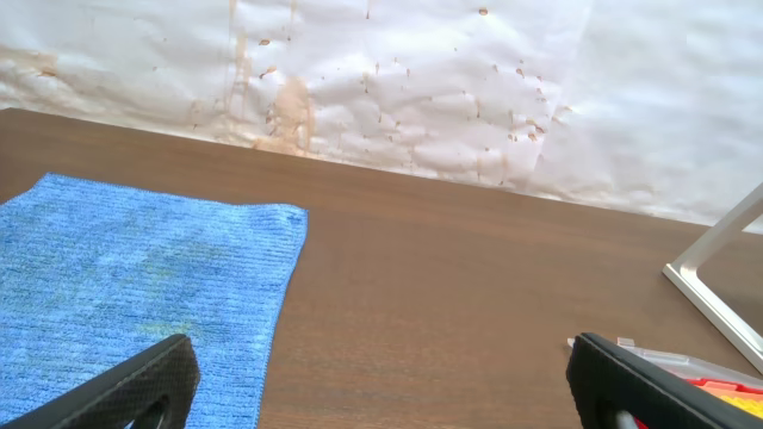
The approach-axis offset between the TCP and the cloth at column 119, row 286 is 0.173 meters.
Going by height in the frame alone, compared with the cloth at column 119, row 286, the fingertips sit lower.
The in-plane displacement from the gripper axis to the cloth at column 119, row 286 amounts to 0.221 meters left and 0.120 meters down.
